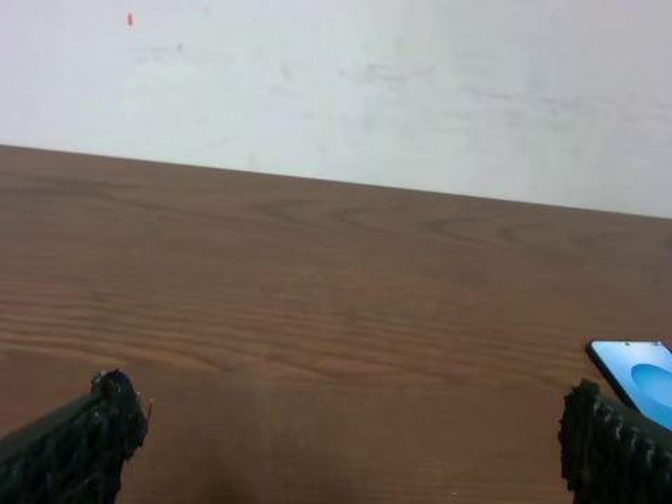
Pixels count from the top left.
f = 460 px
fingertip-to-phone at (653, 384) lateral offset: right by 9.0 inches
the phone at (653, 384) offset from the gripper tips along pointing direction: 7.6 inches
